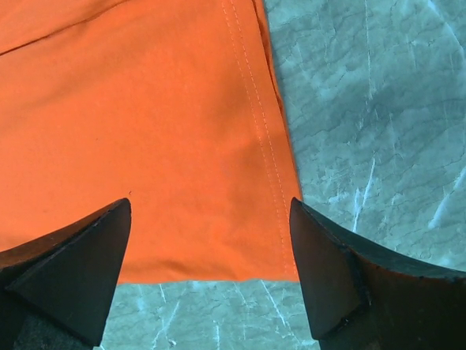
[request] How far does the hand need to go straight ahead to be even with the orange cloth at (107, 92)? Answer in a sentence.
[reply] The forward distance from the fingertips along the approach axis to the orange cloth is 0.10 metres.
[request] Should you shift left or right to be lined up with the orange cloth? Answer in a sentence.
[reply] To bring the tool in line with the orange cloth, nudge it left.
